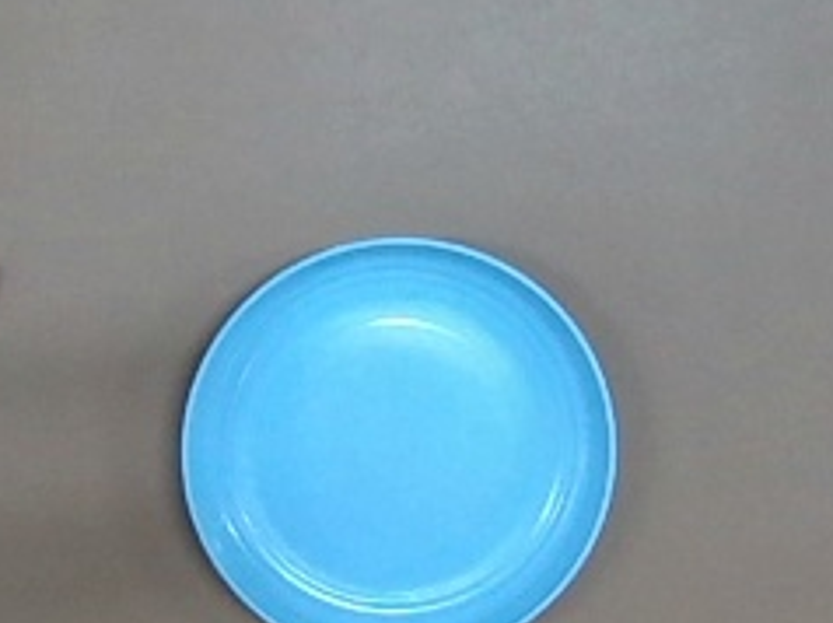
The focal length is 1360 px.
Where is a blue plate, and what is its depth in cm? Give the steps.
Location: (404, 421)
Endpoints: (183, 451), (614, 451)
Size in the image = 614 - 183 = 431 px
Physical size ≈ 19.7 cm
Distance = focal length * physical size / size in the image = 1360 * 19.7 / 431 = 62.2 cm
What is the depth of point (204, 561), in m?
0.646
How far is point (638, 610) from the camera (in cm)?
64.8
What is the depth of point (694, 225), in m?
0.629
